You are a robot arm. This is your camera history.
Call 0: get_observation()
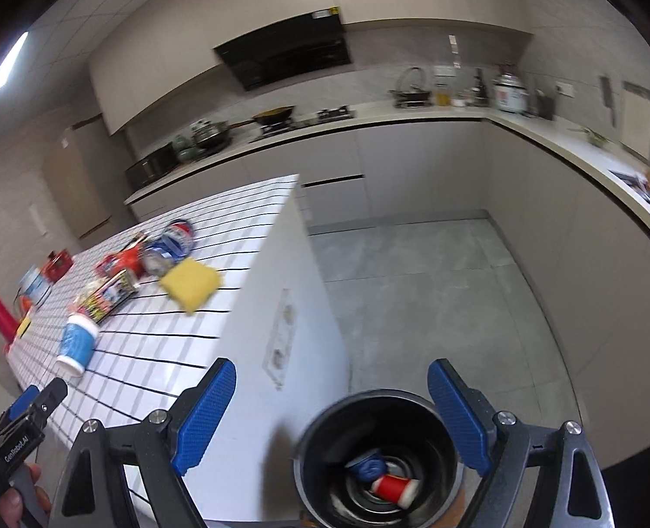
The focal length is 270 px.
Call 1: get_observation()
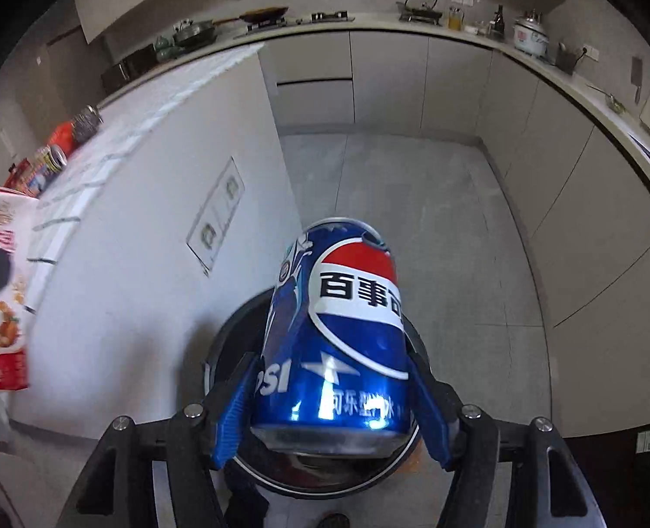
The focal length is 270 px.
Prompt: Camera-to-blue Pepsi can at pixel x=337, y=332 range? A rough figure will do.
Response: 0.1 m

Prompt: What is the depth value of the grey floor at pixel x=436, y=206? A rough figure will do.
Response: 1.2 m

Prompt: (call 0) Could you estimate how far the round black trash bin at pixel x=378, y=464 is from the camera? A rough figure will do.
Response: 0.4 m

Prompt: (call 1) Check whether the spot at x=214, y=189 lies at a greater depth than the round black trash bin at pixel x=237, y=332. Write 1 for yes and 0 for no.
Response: 1

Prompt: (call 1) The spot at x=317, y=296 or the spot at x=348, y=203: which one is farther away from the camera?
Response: the spot at x=348, y=203

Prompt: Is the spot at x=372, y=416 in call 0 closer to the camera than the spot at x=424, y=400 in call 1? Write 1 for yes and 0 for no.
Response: 0

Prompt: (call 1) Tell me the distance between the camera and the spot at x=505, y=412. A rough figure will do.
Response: 0.7 m

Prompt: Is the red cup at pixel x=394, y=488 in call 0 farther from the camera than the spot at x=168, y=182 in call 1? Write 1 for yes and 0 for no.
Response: 1

